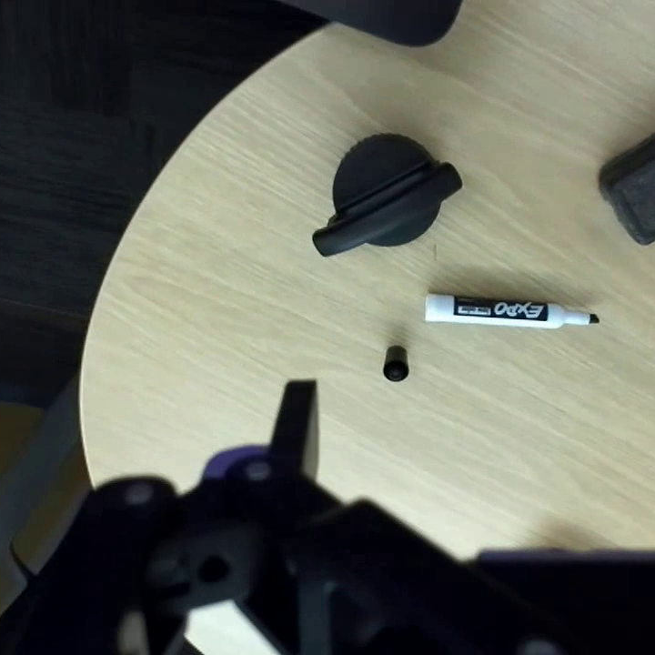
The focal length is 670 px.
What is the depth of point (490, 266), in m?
0.455
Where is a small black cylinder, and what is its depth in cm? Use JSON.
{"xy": [395, 369], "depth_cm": 47.0}
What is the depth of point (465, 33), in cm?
38.8
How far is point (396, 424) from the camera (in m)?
0.521
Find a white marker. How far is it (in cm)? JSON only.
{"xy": [448, 307], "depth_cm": 45.3}
